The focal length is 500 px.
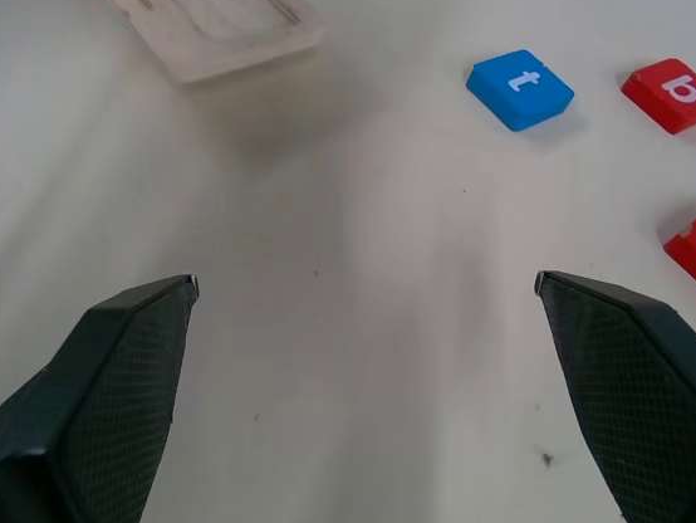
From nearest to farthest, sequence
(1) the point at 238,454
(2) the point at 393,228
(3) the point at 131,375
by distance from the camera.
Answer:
(3) the point at 131,375, (1) the point at 238,454, (2) the point at 393,228

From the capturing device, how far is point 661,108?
210mm

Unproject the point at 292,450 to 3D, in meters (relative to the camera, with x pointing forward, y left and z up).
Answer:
(0.124, 0.014, -0.047)

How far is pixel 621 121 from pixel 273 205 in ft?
0.508

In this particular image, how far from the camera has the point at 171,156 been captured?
168 millimetres

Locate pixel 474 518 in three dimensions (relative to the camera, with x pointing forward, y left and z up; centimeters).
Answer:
(12.3, -3.1, -6.3)

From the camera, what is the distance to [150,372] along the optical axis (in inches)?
3.11

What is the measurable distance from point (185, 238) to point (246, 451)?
0.218ft

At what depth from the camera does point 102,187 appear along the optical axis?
0.158 m

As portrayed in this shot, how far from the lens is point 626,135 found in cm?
20.6

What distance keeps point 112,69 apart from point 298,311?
4.88 inches

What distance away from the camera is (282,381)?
13.3 centimetres

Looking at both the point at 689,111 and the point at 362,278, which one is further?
the point at 689,111

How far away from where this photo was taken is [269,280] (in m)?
0.149

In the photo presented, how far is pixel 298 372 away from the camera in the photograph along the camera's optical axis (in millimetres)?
135

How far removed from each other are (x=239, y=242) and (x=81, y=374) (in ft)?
0.305

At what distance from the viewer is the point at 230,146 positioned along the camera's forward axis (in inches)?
6.83

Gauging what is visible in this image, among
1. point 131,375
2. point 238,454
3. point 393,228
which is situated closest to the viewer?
point 131,375

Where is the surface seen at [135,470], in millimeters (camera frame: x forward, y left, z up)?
(72, 31, -31)

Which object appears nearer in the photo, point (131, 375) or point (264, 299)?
point (131, 375)

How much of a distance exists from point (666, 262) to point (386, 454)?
0.122 metres

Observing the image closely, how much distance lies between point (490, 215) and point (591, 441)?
0.101 meters

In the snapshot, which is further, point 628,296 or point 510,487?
point 510,487
